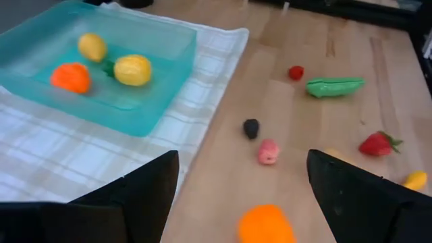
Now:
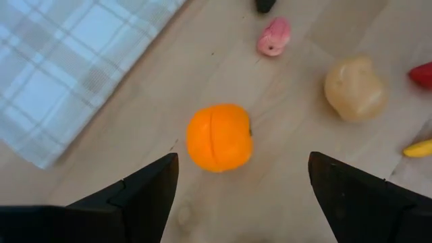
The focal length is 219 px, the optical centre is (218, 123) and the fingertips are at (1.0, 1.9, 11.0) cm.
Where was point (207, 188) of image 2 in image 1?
out of view
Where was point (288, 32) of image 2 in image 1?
[276, 146]
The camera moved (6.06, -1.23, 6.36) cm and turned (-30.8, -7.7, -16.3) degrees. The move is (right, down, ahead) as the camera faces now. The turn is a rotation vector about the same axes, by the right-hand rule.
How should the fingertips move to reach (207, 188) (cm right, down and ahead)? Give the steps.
Match in image 1: out of view, so can't triangulate
Depth by eye ≈ 19.3 cm
Right of the camera = (x - centre x) × depth / focal length = (207 - 218) × 19.3 / 219 = -1.0 cm
Down from the camera = (y - centre y) × depth / focal length = (188 - 123) × 19.3 / 219 = 5.7 cm
From the fingertips = (right, down, depth) - fingertips = (-1.0, 5.7, 19.3) - (1.0, 1.9, 11.0) = (-2.0, 3.8, 8.3) cm
If I closed now, would that point be between the fingertips? no
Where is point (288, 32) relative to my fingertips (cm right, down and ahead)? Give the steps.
Match in image 1: (276, 146)
Lens distortion: small
With the camera's turn undone = (276, 146) rotated by (30.8, 7.7, 16.3) degrees = (323, 45)
Shift in x = 323 - 288 = 35 px
Pixels from centre = 323 - 218 = 105 px
Depth = (focal length × move right - pixels from centre × move ahead) / shift = (219 × 6.06 - 105 × 6.36) / 35 = (1327.14 - 667.8) / 35 = 659.34 / 35 = 18.8 cm
Right of the camera = (x - centre x) × depth / focal length = (288 - 218) × 18.8 / 219 = 6.0 cm
Down from the camera = (y - centre y) × depth / focal length = (32 - 123) × 18.8 / 219 = -7.8 cm
From the fingertips = (right, down, depth) - fingertips = (6.0, -7.8, 18.8) - (1.0, 1.9, 11.0) = (5.0, -9.7, 7.8) cm
If I closed now, would that point be between the fingertips? no
